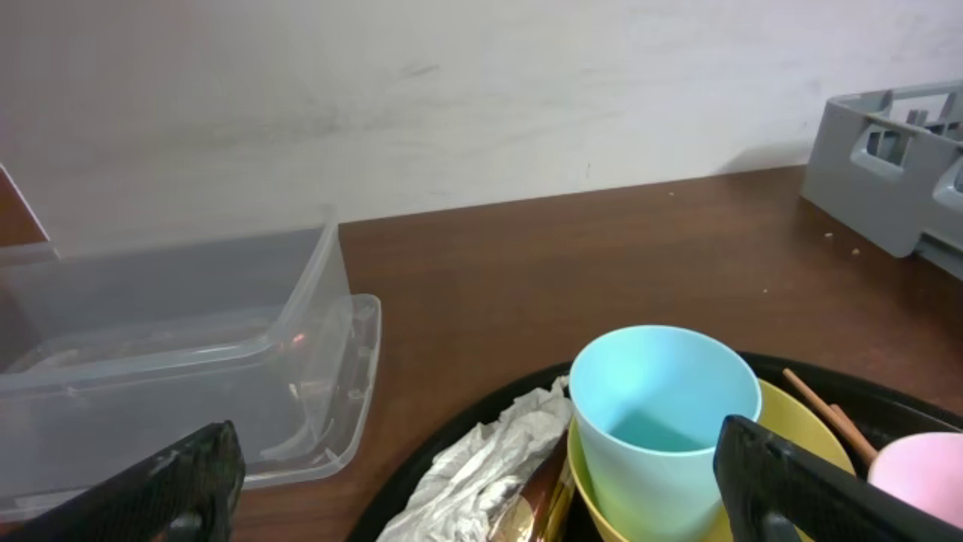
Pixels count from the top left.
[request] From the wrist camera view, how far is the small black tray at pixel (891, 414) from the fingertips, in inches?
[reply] Around 11.4 inches to the small black tray at pixel (891, 414).
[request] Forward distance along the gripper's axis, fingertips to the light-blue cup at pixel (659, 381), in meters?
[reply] Approx. 0.126 meters.
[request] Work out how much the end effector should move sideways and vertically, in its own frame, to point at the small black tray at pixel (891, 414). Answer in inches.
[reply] To line the gripper up with the small black tray at pixel (891, 414) in its own frame, it should move 8.9 inches to the right and 4.6 inches down.
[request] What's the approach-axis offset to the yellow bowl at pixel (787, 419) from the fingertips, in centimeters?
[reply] Still 11.2 centimeters.
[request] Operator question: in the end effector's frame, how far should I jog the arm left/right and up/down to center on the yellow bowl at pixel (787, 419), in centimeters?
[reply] The alignment correction needed for the yellow bowl at pixel (787, 419) in the tool frame is 14.9 centimeters to the right and 9.7 centimeters down.
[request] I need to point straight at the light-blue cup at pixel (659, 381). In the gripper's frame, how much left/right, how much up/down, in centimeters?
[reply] To line the gripper up with the light-blue cup at pixel (659, 381) in its own frame, it should move 8.8 centimeters to the right and 8.5 centimeters down.
